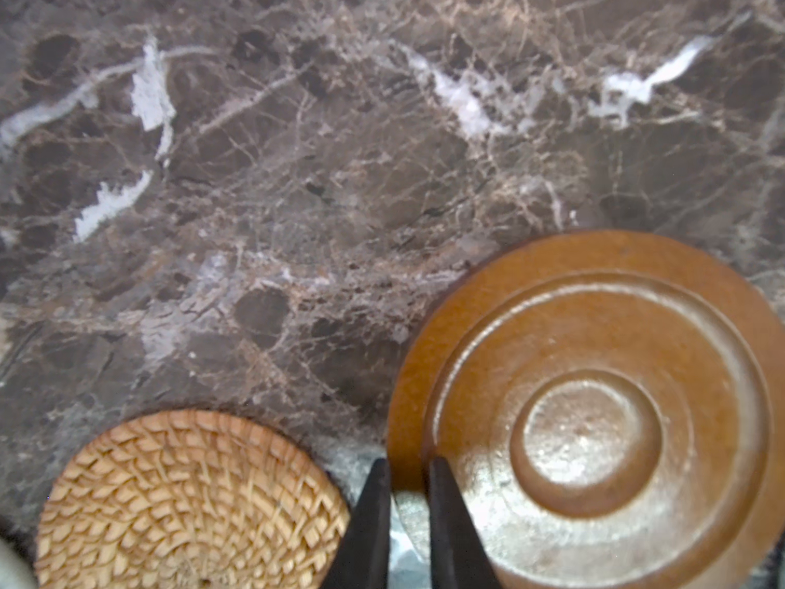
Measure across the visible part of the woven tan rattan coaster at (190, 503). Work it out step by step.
Physical size ~ 9.1 cm
Edges: (47, 500), (343, 500)
Size in the image = 343 - 47 = 296 px
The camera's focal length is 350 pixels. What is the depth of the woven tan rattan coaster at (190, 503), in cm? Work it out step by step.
Depth = focal length * physical size / size in the image = 350 * 9.1 / 296 = 10.8 cm
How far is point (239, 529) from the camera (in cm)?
10.6
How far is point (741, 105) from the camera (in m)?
0.090
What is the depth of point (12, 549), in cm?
11.3
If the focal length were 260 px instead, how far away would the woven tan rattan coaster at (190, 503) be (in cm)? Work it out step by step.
Depth = focal length * physical size / size in the image = 260 * 9.1 / 296 = 8.0 cm
